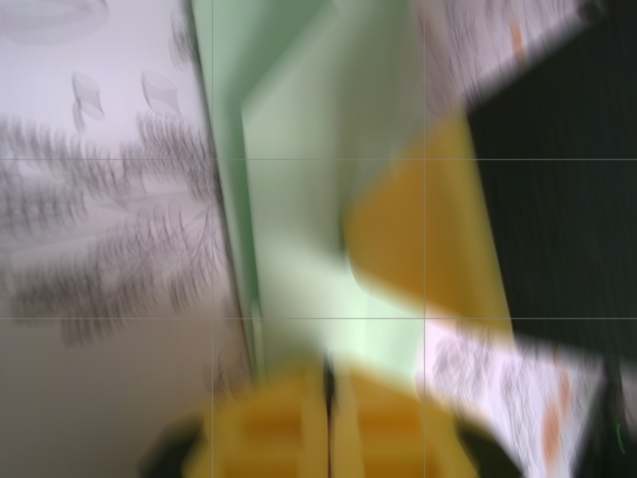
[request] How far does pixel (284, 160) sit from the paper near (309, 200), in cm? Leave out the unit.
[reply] 1.2
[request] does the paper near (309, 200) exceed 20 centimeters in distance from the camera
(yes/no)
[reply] No
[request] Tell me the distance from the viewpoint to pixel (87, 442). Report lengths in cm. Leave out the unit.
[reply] 6.4
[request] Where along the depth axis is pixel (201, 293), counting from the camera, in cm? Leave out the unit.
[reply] 8.0
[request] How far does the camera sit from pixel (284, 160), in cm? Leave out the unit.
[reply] 9.3
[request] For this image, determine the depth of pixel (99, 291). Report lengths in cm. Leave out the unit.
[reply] 6.6
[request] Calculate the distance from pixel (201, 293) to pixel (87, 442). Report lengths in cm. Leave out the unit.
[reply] 3.1
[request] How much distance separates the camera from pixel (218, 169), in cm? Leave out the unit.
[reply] 8.4
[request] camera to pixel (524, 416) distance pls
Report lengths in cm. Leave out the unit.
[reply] 21.2
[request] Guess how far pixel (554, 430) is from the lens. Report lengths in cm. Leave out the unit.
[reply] 25.2
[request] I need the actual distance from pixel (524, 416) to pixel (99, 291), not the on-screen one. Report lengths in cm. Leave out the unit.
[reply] 22.7
